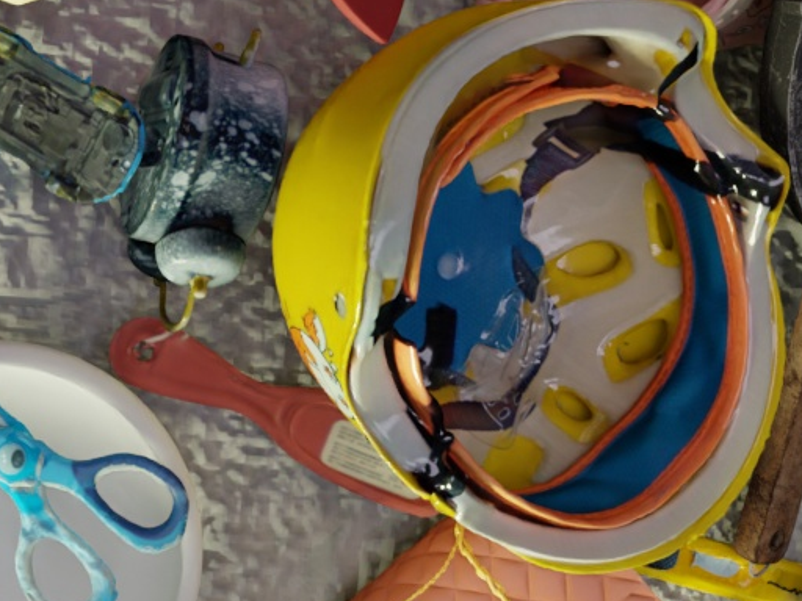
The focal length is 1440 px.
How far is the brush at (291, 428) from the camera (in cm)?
64.4
